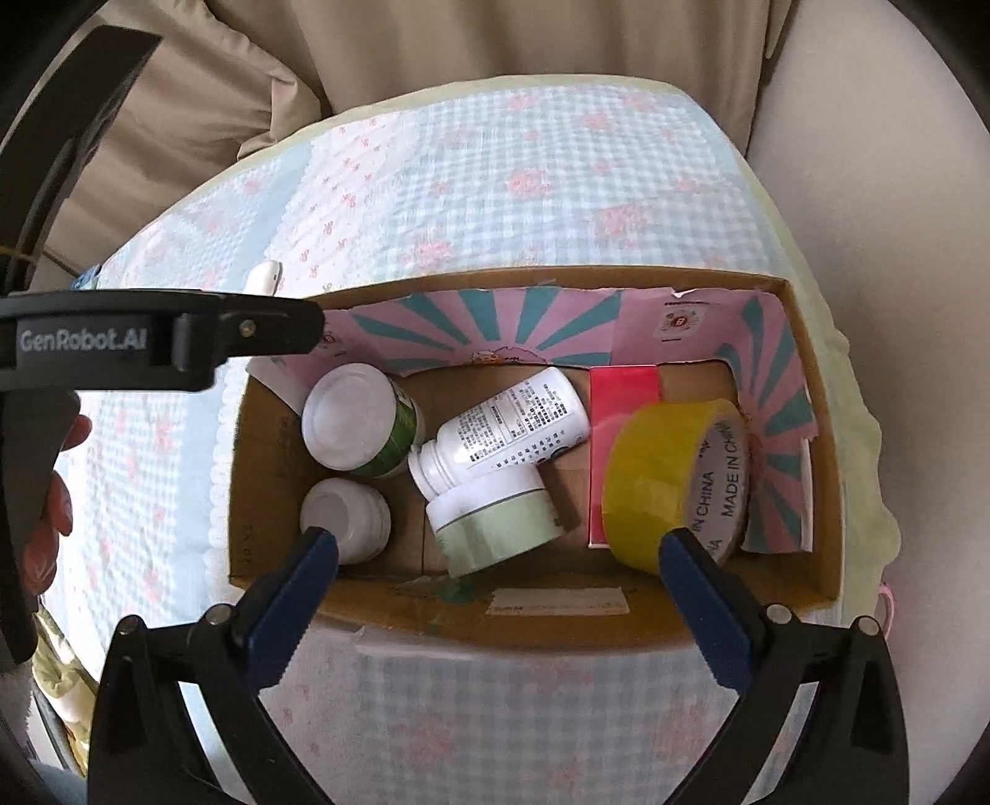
Measured from the camera, what are the coordinates of the yellow tape roll along x right, y down, z forward? Please use inches. Answer: 3.0, 1.0, 5.9
Along the camera axes (x right, y down, z forward), how far is the white bottle from the camera in each direction? Give signed values in inches. Answer: 0.1, 0.1, 8.4
From the gripper camera's point of view, where exactly is the white lid? Please answer with x, y, z in inches using the axes x right, y down, z forward. Answer: -3.3, -0.1, 8.5
